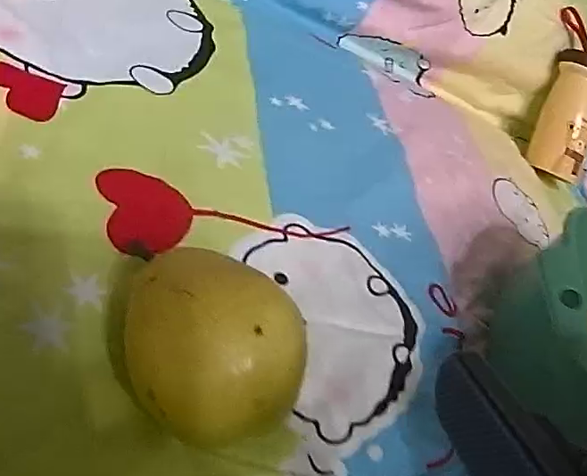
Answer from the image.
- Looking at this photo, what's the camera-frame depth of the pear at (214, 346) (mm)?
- 141mm
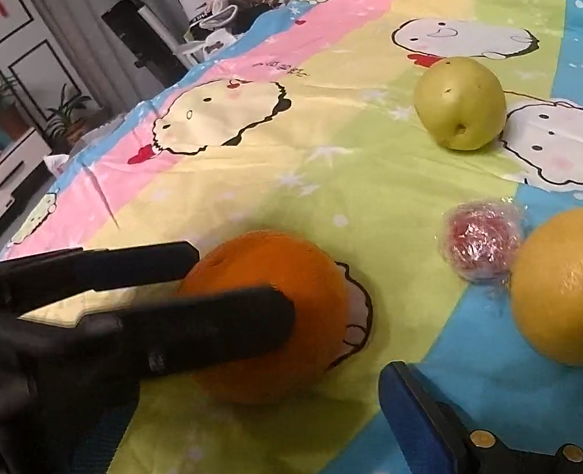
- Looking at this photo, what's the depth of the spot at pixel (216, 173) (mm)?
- 249mm
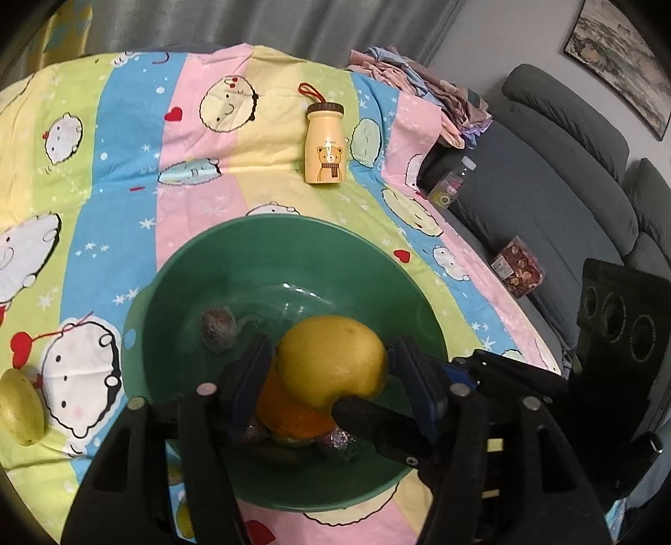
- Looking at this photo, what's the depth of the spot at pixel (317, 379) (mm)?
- 102mm
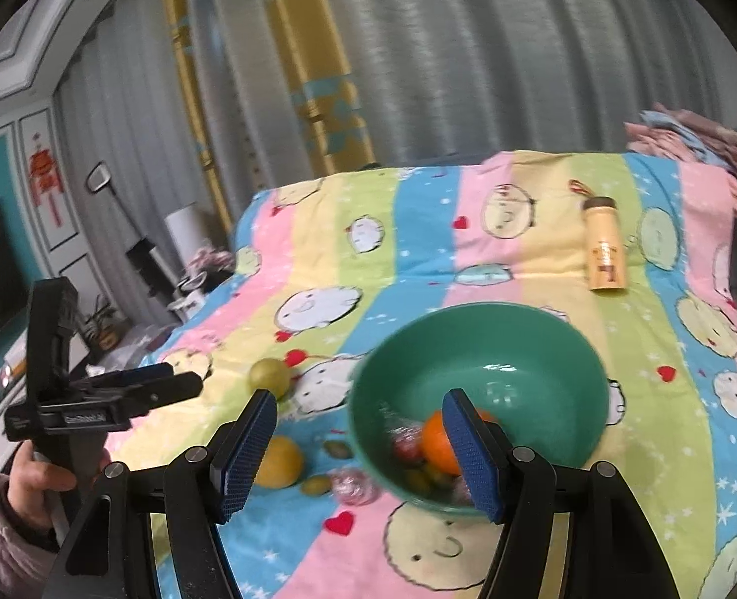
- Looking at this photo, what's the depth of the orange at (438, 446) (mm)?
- 202mm
